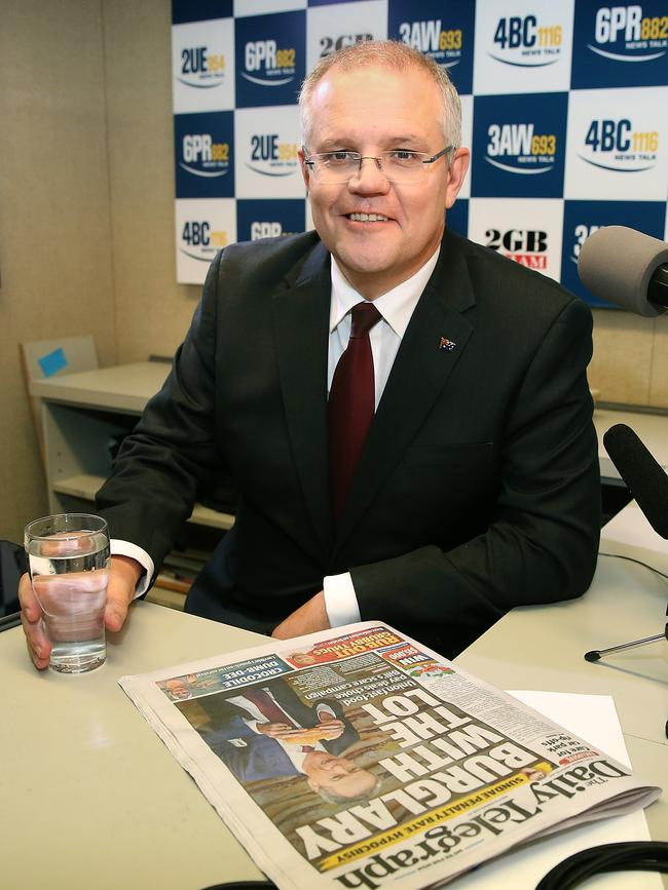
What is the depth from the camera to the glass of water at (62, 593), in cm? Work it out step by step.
Edges: (67, 514), (67, 674)
Physical span parallel to the image plane ≈ 16.6 cm
Span in the image = 674 - 514 = 160 px
Focal length ≈ 850 px
Depth = focal length × physical span / span in the image = 850 × 16.6 / 160 = 88.2 cm
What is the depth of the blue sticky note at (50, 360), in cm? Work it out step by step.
Edges: (40, 369), (66, 356)
Physical span parallel to the image plane ≈ 10.1 cm
Span in the image = √((66 - 40)² + (369 - 356)²) = 29 px
Depth = focal length × physical span / span in the image = 850 × 10.1 / 29 = 296.0 cm
